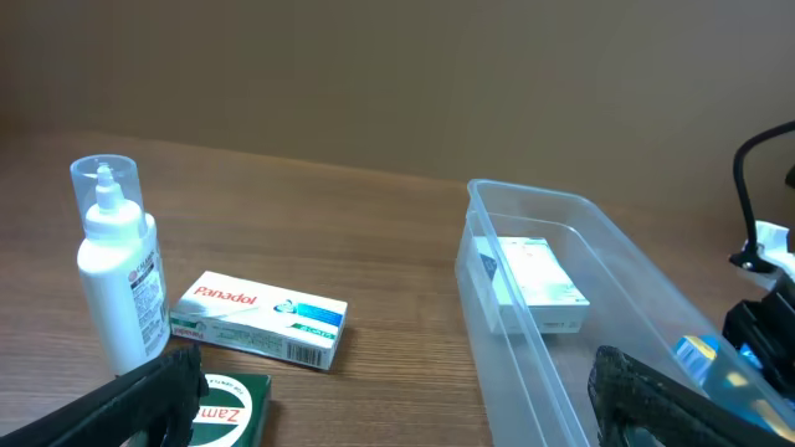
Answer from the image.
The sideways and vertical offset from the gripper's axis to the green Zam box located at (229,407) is 96 mm left and 122 mm down.
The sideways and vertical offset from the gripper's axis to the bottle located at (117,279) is 156 mm left and 53 mm down.
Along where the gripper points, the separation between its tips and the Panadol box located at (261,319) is 156 mm.
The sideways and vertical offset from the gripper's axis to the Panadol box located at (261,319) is 97 mm left and 115 mm down.
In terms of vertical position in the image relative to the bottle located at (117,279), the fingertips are further down.
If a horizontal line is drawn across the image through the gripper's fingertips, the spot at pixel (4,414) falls below it.
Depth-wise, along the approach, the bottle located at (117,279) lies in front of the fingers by 115 mm.
